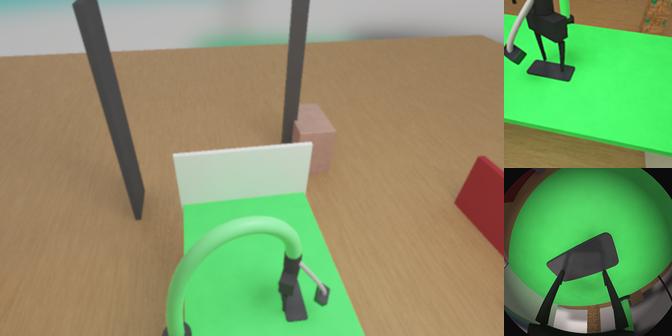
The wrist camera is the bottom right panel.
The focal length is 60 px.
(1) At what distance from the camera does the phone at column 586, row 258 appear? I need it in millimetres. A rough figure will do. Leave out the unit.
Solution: 110
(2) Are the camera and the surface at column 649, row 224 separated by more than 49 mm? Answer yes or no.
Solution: yes
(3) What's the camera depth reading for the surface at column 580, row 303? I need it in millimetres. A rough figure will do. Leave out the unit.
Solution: 289
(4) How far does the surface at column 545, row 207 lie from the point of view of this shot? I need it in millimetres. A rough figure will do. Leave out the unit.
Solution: 70
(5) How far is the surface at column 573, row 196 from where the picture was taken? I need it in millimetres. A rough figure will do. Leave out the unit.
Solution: 67
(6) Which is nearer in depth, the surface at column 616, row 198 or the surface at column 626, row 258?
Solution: surface at column 616, row 198
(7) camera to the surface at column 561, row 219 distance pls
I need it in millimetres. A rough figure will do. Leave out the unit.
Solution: 84
